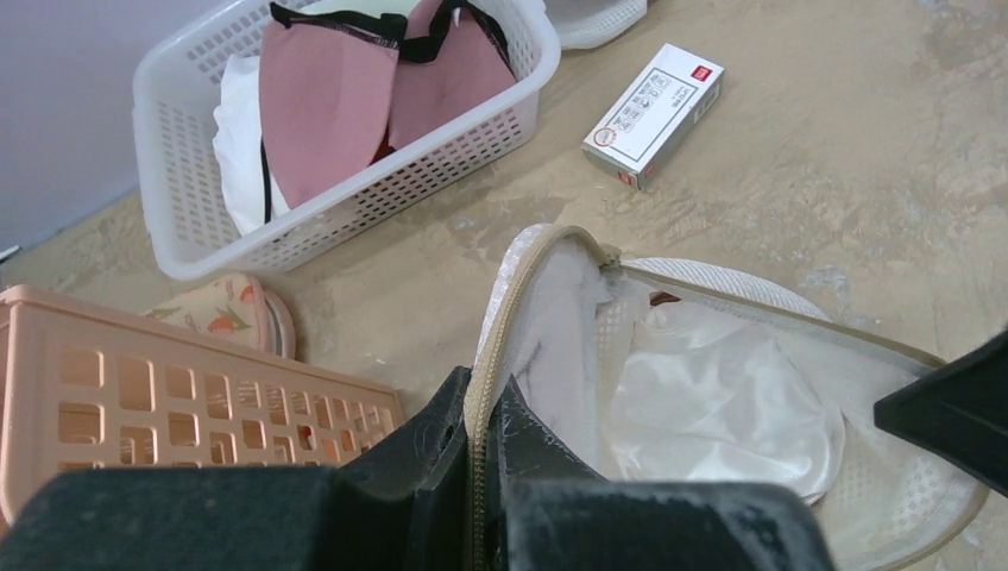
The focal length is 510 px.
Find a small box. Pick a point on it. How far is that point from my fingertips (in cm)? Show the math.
Where the fingertips would meet: at (485, 374), depth ≈ 14.8 cm
Small box: at (638, 133), depth ≈ 39.6 cm
Forward = object depth - fingertip depth = 39.6 - 14.8 = 24.8 cm
Right of the fingertips ≈ 10.6 cm
Down from the fingertips ≈ -14.5 cm
Total distance = sqrt(forward^2 + right^2 + down^2) = sqrt(24.8^2 + 10.6^2 + (-14.5)^2) = 30.6 cm
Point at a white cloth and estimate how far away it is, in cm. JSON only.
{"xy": [719, 415], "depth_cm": 29.9}
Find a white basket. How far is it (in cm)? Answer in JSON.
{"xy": [190, 179], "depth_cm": 45.5}
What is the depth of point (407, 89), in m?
0.383
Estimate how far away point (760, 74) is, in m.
0.422
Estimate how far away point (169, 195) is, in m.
0.424
